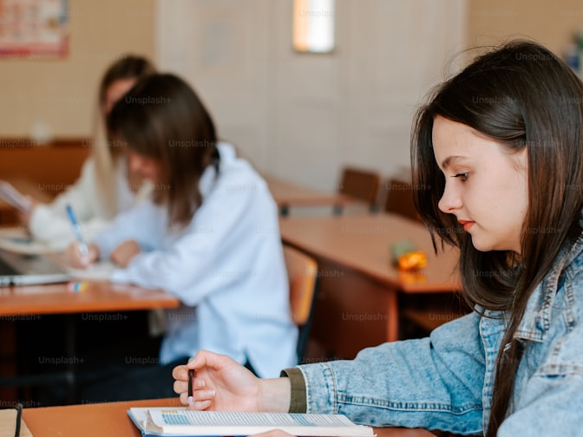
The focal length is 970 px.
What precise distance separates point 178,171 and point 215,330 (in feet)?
1.40

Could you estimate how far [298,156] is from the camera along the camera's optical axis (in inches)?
245

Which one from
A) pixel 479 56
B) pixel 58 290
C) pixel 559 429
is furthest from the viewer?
pixel 58 290

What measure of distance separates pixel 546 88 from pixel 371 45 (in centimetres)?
526

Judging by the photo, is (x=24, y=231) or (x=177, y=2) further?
(x=177, y=2)

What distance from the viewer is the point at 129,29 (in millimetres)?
5594

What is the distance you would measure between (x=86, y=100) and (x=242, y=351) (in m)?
3.36

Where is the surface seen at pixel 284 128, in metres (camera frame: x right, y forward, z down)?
(-0.04, 6.16, -0.57)

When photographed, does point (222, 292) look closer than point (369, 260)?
Yes

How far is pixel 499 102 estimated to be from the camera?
1.10 meters

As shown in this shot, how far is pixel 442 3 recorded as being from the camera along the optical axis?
637 cm

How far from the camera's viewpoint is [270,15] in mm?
6000

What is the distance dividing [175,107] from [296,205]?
186 cm

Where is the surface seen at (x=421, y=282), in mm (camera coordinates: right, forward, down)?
(358, 2656, 176)

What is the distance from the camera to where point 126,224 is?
2.99 meters

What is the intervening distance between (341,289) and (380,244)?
0.28 m

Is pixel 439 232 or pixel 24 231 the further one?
pixel 24 231

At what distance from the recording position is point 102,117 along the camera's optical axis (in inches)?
137

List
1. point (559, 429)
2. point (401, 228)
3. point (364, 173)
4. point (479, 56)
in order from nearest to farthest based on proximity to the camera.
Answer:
1. point (559, 429)
2. point (479, 56)
3. point (401, 228)
4. point (364, 173)

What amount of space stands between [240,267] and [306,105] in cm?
376

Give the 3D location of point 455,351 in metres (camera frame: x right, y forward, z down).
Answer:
(0.23, 1.36, 0.19)

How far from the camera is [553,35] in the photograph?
6.74m

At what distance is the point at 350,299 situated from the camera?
9.91 feet
